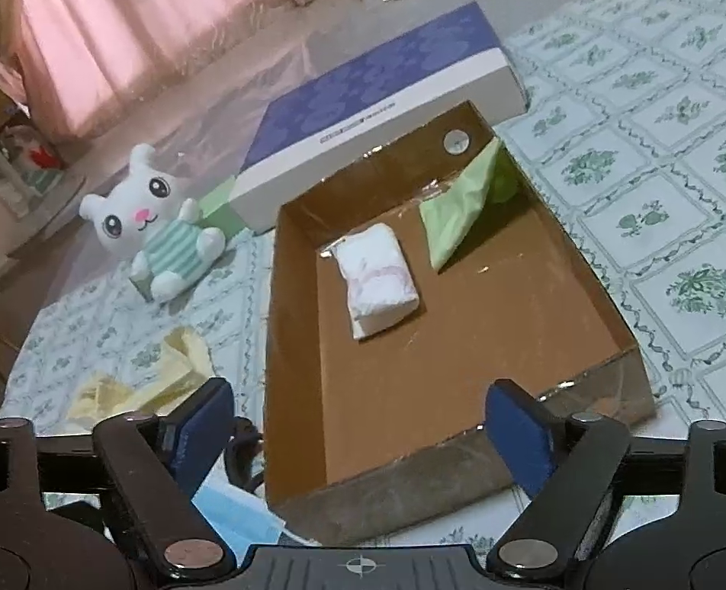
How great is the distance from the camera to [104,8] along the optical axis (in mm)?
1840

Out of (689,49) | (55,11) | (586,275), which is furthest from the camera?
(55,11)

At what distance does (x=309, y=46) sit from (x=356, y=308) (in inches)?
36.09

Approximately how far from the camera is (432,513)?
307 mm

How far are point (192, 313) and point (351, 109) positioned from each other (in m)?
0.302

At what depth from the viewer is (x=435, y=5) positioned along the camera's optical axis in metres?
0.975

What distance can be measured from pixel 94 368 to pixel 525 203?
547 millimetres

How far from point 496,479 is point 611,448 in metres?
0.224

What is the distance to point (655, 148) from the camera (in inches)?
16.07

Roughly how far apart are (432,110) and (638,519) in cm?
44.9

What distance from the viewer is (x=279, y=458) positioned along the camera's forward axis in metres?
0.333

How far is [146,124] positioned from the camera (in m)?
1.766

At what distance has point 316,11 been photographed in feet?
5.437

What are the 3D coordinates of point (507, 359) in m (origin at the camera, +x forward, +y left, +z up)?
(0.363, -0.094, -0.043)

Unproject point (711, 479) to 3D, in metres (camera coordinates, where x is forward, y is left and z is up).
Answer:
(0.067, -0.049, -0.027)

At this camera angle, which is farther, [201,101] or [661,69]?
[201,101]

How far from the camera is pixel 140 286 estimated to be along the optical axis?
2.310ft

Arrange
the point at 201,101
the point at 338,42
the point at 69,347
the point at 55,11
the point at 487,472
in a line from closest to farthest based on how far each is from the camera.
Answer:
the point at 487,472 < the point at 69,347 < the point at 338,42 < the point at 201,101 < the point at 55,11

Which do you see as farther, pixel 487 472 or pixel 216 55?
pixel 216 55

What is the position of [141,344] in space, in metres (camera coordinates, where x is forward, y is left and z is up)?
(0.644, 0.263, -0.061)

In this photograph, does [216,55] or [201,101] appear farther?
[216,55]

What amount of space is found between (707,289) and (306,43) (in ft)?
3.634

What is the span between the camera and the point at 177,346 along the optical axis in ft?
1.821
